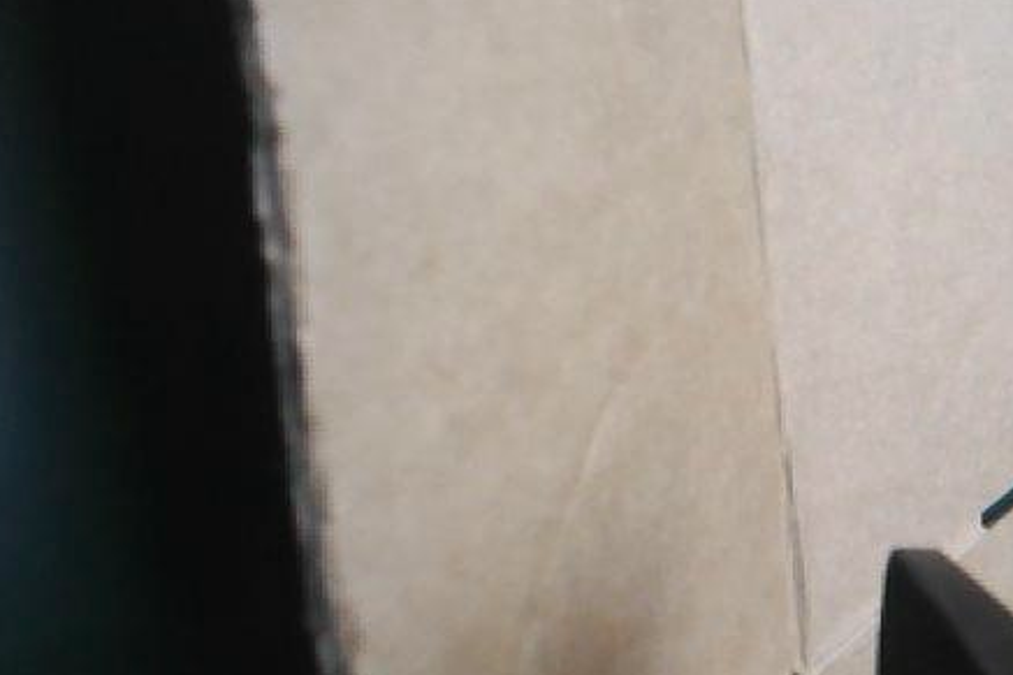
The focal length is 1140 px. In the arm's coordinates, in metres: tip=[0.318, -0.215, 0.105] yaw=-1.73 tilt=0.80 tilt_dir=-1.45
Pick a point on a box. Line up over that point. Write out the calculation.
Box: at (555, 300)
Spot straight below the gripper: (619, 623)
Offset right in the picture ≈ -0.010 m
Offset up in the picture ≈ 0.037 m
Picture right, in the arm's axes = (cos(yaw), sin(yaw)) = (cos(-1.73), sin(-1.73)) = (-0.159, -0.987)
Picture up, in the arm's axes = (-sin(yaw), cos(yaw)) = (0.987, -0.159)
Move = offset right · picture right + offset up · picture up = -0.010 · (-0.159, -0.987) + 0.037 · (0.987, -0.159) = (0.038, 0.004) m
Goal = tip + move = (0.318, -0.215) + (0.038, 0.004) = (0.356, -0.211) m
Distance to move = √(0.038² + 0.004²) = 0.038 m
Lined up already (within 0.02 m)? 0.038 ≥ 0.02, so no
